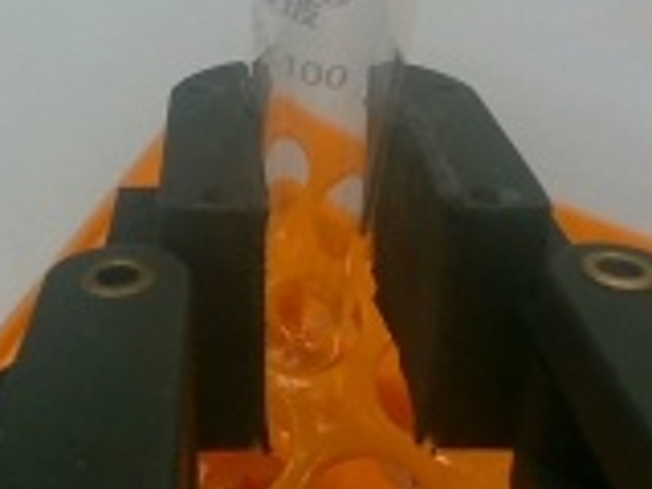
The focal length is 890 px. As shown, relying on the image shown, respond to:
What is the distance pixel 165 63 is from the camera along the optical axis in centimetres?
23.9

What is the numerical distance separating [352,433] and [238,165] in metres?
0.061

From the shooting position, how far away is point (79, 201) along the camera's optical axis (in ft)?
0.706

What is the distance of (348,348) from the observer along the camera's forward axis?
0.446 feet

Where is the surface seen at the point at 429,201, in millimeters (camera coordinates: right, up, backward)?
(9, 4, -81)

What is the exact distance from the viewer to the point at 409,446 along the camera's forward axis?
0.130m

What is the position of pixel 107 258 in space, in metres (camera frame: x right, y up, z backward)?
(-0.019, -0.001, -0.075)

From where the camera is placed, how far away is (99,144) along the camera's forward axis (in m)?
0.224

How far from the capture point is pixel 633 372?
0.064m

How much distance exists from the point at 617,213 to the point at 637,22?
2.53 inches

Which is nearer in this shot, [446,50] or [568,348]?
[568,348]

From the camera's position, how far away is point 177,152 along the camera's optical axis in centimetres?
8.3

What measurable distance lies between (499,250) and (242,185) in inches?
0.91

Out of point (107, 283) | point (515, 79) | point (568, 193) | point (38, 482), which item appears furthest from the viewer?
point (515, 79)

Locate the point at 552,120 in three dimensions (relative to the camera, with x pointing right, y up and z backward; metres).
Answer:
(0.055, 0.031, -0.222)

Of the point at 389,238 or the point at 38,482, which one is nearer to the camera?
the point at 38,482

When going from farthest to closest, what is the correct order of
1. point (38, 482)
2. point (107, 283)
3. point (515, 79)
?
point (515, 79) > point (107, 283) > point (38, 482)

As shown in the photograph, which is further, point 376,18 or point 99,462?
point 376,18

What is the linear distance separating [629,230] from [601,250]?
13.1cm

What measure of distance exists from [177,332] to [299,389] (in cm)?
7.0

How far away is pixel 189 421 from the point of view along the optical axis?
2.53 inches

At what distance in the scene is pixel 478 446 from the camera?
0.291ft
